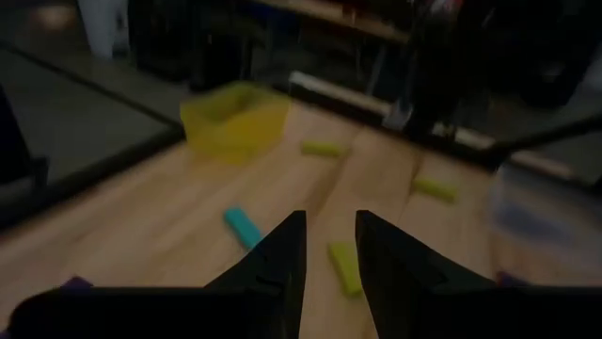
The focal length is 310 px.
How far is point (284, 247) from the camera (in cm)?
7.5
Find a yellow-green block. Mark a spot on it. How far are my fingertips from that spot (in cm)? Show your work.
Where the fingertips would meet: pixel (331, 225), depth ≈ 11.0 cm
Yellow-green block: pixel (341, 250), depth ≈ 39.0 cm
Forward = object depth - fingertip depth = 39.0 - 11.0 = 28.0 cm
Right of the fingertips ≈ 4.0 cm
Down from the fingertips ≈ 8.1 cm
Total distance = sqrt(forward^2 + right^2 + down^2) = sqrt(28.0^2 + 4.0^2 + 8.1^2) = 29.4 cm
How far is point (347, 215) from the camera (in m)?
0.461
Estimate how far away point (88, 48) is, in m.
2.979
